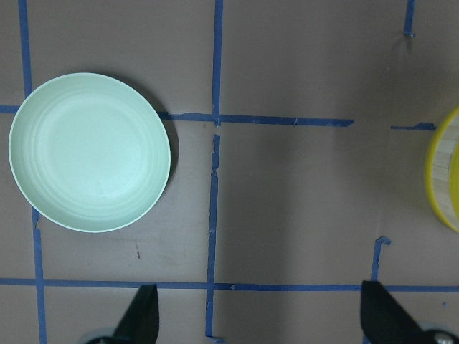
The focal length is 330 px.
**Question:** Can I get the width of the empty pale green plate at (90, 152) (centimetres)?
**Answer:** 20.1 cm.

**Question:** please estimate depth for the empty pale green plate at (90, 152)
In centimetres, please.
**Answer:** 44.1 cm.

